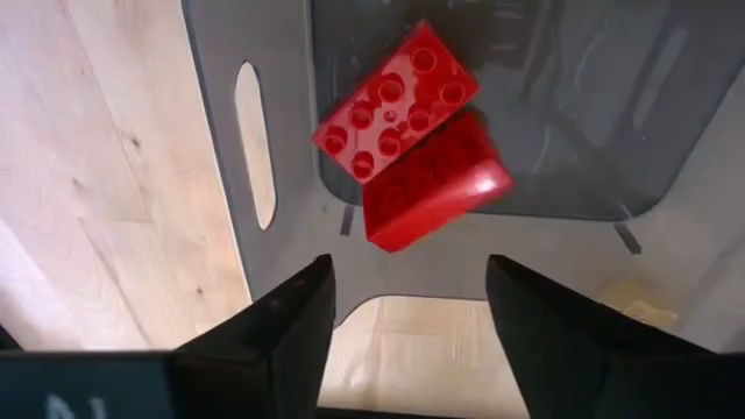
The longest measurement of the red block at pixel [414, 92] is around 6.0 cm.
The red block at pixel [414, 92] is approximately 3.0 cm in width.
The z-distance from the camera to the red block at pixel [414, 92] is 14.1 cm.
